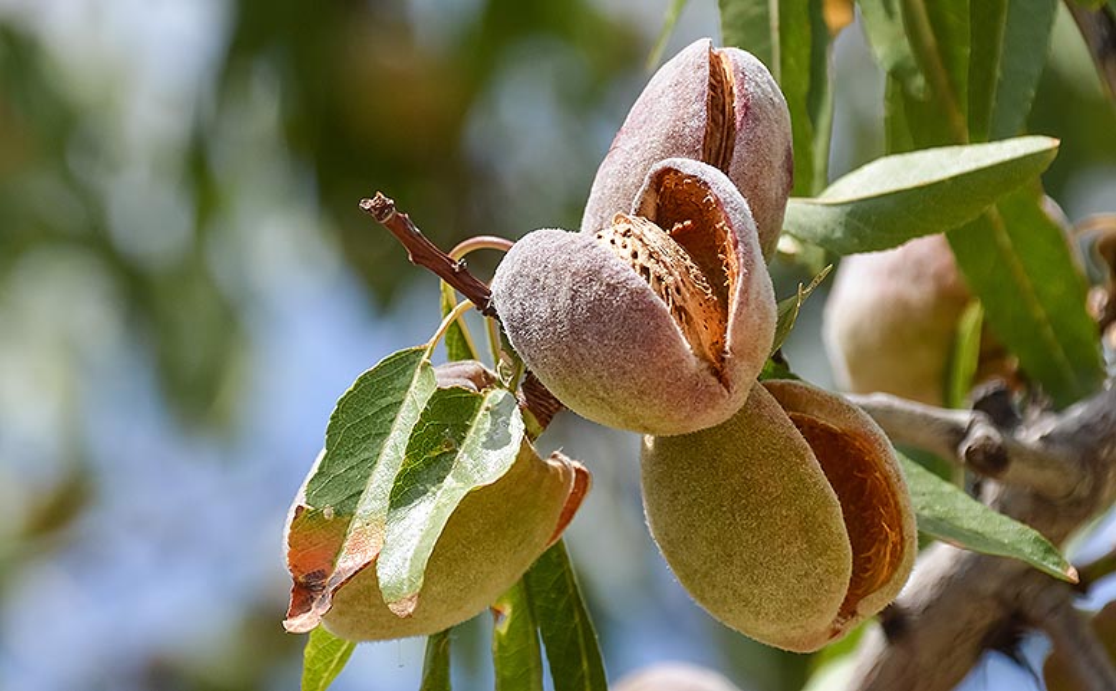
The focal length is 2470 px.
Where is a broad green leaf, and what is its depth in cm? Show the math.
Position in the image: (355, 480)
Endpoints: (295, 629), (410, 348)
Size in pixels = √((410 − 295)² + (629 − 348)²) = 304 px
Real size ≈ 4.3 cm
Depth = focal length × real size ÷ size in pixels = 2470 × 4.3 ÷ 304 = 34.9 cm
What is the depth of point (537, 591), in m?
0.411
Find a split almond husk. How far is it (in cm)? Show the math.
Position in the image: (645, 306)
Endpoints: (524, 358), (760, 257)
Size in pixels = √((760 − 524)² + (358 − 257)²) = 257 px
Real size ≈ 3.4 cm
Depth = focal length × real size ÷ size in pixels = 2470 × 3.4 ÷ 257 = 32.7 cm
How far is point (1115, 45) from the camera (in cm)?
43.3
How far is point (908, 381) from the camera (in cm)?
52.7
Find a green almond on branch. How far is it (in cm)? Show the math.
Position in the image: (471, 553)
Endpoints: (342, 637), (583, 467)
Size in pixels = √((583 − 342)² + (637 − 467)²) = 295 px
Real size ≈ 4.3 cm
Depth = focal length × real size ÷ size in pixels = 2470 × 4.3 ÷ 295 = 36.0 cm
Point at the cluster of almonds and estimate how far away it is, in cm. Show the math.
Position in the image: (665, 379)
Endpoints: (476, 612), (764, 69)
Size in pixels = √((764 − 476)² + (612 − 69)²) = 615 px
Real size ≈ 8.7 cm
Depth = focal length × real size ÷ size in pixels = 2470 × 8.7 ÷ 615 = 34.9 cm
